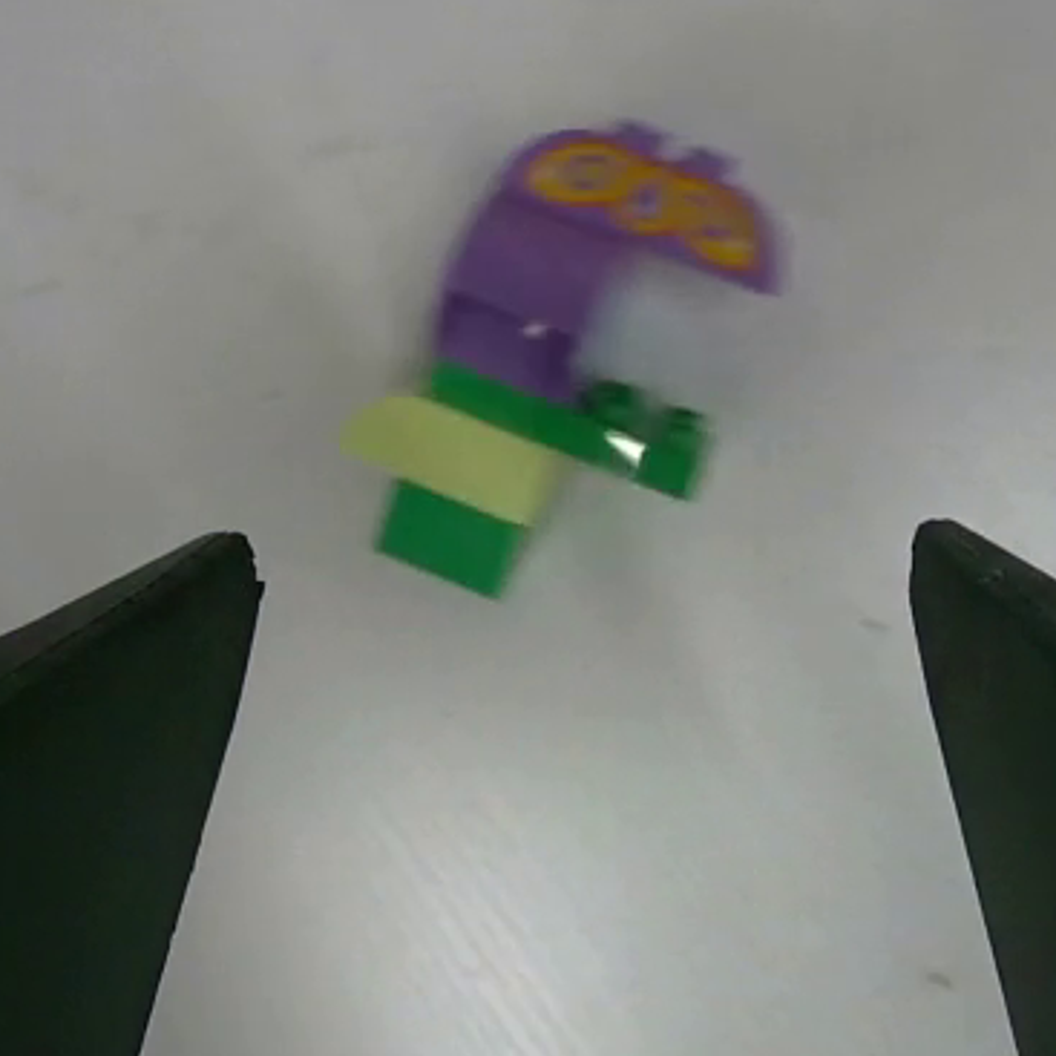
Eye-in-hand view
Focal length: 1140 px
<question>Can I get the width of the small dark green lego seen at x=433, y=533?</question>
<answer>1.8 cm.</answer>
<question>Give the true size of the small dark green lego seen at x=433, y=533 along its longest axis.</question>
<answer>3.1 cm.</answer>
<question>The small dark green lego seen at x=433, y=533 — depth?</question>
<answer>25.6 cm.</answer>
